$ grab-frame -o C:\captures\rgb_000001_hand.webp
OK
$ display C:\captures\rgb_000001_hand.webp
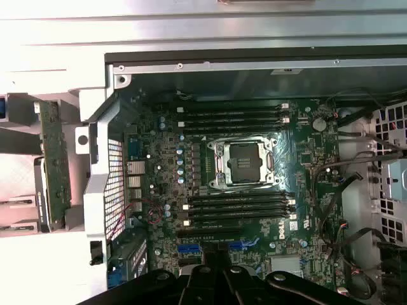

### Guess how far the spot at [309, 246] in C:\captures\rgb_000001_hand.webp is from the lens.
The depth is 0.361 metres.

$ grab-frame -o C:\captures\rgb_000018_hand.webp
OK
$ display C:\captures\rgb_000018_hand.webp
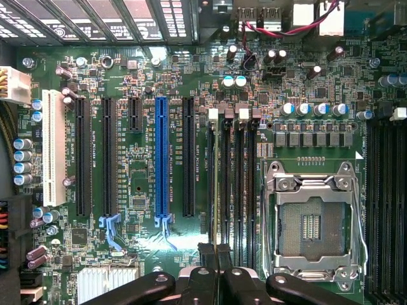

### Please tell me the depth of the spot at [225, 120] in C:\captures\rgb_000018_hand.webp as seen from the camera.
That's 0.183 metres.

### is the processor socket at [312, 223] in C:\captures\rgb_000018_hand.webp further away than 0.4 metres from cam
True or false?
False

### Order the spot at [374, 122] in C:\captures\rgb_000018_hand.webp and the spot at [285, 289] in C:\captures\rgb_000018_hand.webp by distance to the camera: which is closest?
Looks like the spot at [285, 289] in C:\captures\rgb_000018_hand.webp.

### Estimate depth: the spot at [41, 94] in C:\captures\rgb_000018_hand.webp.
It's about 0.196 metres away.

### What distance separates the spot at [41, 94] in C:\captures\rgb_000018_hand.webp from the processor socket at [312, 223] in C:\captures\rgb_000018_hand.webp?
That's roughly 0.237 metres.

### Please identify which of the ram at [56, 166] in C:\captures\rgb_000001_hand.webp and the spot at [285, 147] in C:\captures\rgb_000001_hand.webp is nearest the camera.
The nearer one is the ram at [56, 166] in C:\captures\rgb_000001_hand.webp.

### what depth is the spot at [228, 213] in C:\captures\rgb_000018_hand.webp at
The spot at [228, 213] in C:\captures\rgb_000018_hand.webp sits about 0.197 metres away.

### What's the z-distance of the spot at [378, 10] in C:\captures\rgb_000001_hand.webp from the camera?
Close to 0.390 metres.

